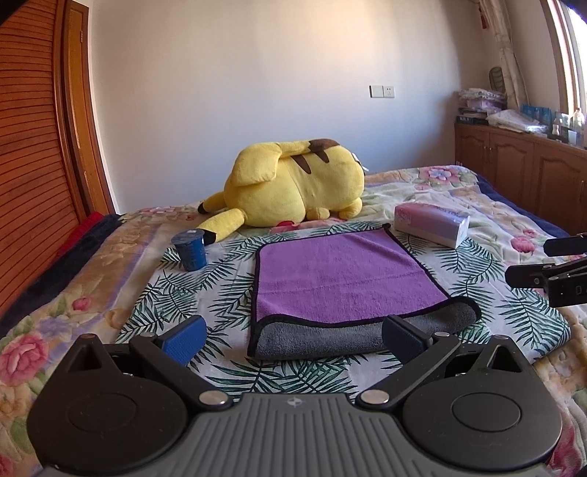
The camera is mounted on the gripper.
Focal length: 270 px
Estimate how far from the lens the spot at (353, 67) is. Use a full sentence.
As far as I can tell, the spot at (353, 67) is 138.8 centimetres from the camera.

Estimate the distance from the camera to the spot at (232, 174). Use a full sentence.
In camera coordinates, the spot at (232, 174) has a depth of 63.1 centimetres.

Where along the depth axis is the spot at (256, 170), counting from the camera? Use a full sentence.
In this image, the depth of the spot at (256, 170) is roughly 63.1 centimetres.

